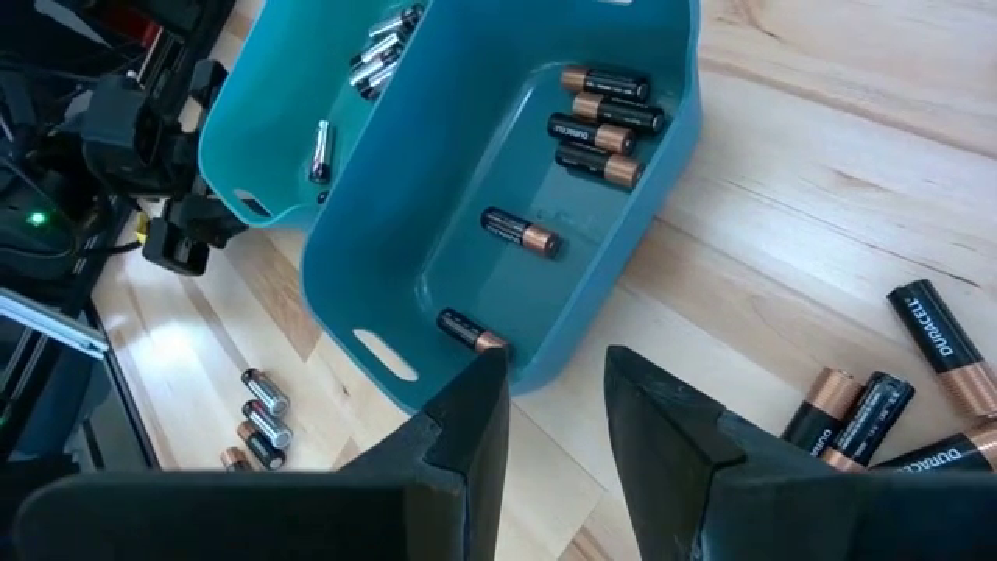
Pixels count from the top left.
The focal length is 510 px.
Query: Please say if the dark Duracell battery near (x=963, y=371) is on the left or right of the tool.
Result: right
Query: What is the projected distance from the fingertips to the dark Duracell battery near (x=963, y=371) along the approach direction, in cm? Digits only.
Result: 5.4
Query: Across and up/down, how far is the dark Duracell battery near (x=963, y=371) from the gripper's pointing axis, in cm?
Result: 14.5 to the right, 3.1 down
